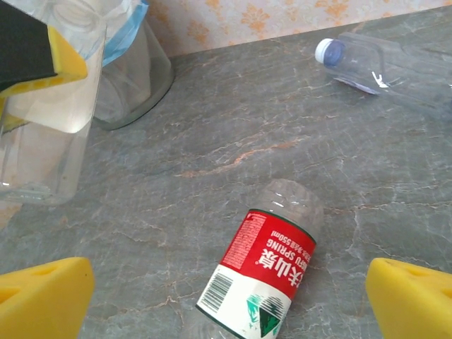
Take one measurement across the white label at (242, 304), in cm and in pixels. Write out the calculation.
Actual size ~ 6.1 cm
Endpoints: (206, 287), (281, 324)
Apparent size = sqrt((281 - 206)**2 + (324 - 287)**2) = 84 px
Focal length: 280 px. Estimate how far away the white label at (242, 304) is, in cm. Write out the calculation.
Depth = focal length * actual size / apparent size = 280 * 6.1 / 84 = 20.3 cm
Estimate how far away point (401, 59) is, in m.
0.276
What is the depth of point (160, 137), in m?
0.472
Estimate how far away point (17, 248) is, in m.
0.461
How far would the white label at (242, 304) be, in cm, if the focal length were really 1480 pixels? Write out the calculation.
Depth = focal length * actual size / apparent size = 1480 * 6.1 / 84 = 107.5 cm
